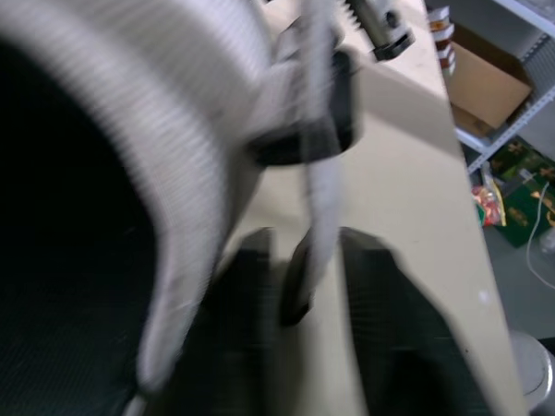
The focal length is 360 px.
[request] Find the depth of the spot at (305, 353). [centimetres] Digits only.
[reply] 9.4
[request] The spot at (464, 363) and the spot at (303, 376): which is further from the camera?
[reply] spot at (303, 376)
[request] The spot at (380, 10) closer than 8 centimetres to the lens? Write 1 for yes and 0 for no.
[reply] 0
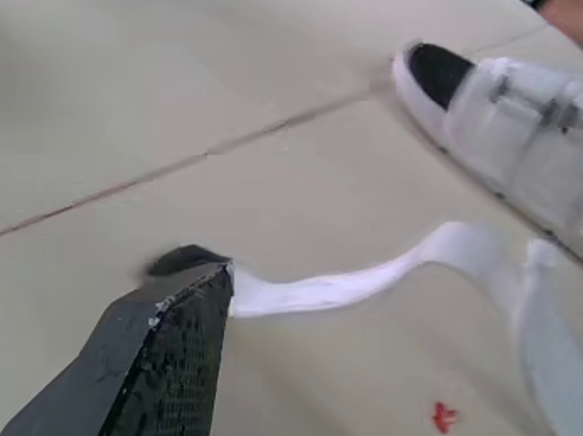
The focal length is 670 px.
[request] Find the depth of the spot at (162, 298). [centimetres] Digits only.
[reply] 8.1
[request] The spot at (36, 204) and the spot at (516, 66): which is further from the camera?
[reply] spot at (516, 66)
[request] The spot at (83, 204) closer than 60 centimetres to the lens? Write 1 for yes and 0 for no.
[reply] 1
